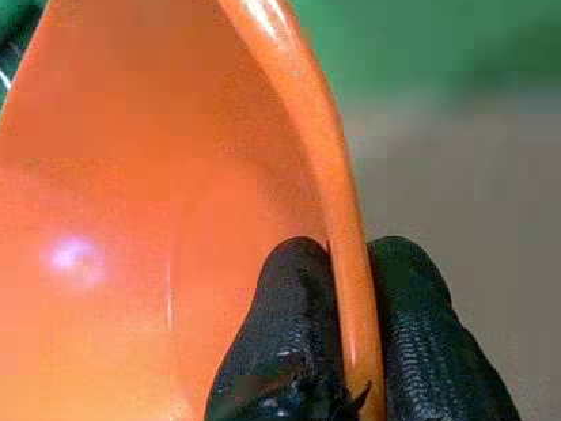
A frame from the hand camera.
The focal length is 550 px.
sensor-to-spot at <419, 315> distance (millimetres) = 67
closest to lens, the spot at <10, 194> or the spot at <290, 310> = spot at <290, 310>
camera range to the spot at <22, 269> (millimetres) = 205
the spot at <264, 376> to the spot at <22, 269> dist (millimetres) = 171
